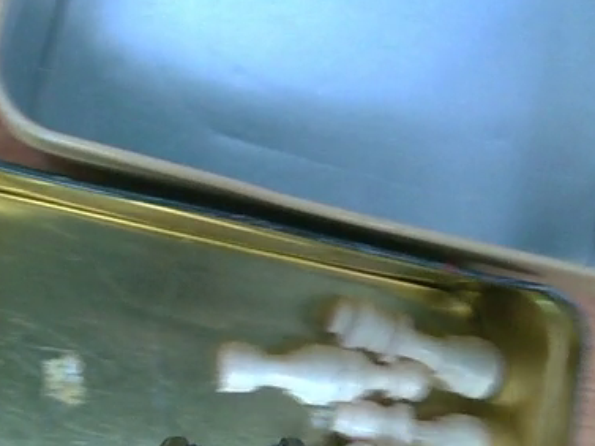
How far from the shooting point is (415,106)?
8.02 inches

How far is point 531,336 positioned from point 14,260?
14.1cm

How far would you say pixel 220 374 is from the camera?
176mm

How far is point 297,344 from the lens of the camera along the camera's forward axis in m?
0.182

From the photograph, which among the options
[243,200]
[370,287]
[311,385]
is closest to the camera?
[243,200]

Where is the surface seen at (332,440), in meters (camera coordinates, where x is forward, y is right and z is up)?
(0.180, 0.010, -0.064)

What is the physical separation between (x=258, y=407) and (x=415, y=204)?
0.080 meters

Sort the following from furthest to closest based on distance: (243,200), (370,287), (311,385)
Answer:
(370,287) > (311,385) > (243,200)

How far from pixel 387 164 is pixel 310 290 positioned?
47mm

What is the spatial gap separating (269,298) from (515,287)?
6.7 cm

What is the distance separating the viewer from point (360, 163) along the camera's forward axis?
19.7cm

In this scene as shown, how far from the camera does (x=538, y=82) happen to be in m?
0.214

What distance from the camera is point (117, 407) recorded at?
169mm

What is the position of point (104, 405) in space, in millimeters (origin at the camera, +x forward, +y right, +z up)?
(168, -54, -52)

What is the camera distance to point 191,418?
0.173 m

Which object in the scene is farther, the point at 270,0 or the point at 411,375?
the point at 270,0

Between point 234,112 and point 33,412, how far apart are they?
105 millimetres

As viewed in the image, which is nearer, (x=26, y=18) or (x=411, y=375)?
(x=26, y=18)

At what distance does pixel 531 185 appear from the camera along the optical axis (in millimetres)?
208

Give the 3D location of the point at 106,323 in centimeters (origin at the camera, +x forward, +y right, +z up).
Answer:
(17.1, -5.5, -2.9)

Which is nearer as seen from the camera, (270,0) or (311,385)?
(311,385)

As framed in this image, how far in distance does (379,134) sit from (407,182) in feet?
0.057

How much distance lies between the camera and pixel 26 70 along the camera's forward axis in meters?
0.156
